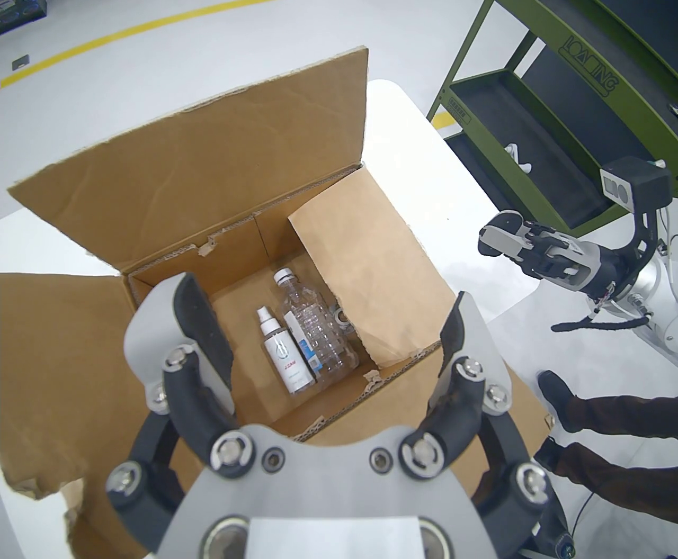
Determine the physical width of the bottle at <293, 369>.
1. 3.8 cm 2. 2.7 cm
1
Let me know the length of the bottle at <293, 369>.
1. 56.9 cm 2. 27.3 cm 3. 118.2 cm 4. 13.2 cm
4
Report the point-to-point distance between the bottle at <293, 369> and the white cap at <267, 319>.
1. 1.6 cm 2. 4.8 cm 3. 8.3 cm 4. 2.7 cm
3
